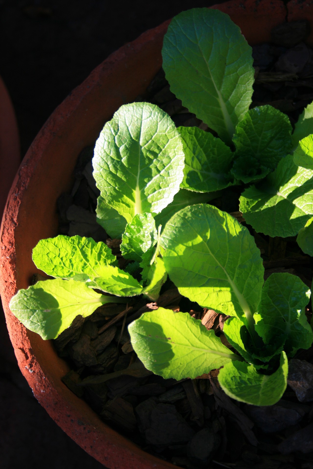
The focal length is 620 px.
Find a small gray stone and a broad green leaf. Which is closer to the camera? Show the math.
Small gray stone: at (203, 445), depth ≈ 40.9 cm
Broad green leaf: at (209, 68), depth ≈ 46.0 cm
Comparison: 40.9 < 46.0
Answer: small gray stone
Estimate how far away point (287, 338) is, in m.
0.408
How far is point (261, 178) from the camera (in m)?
0.458
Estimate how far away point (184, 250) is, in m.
0.388
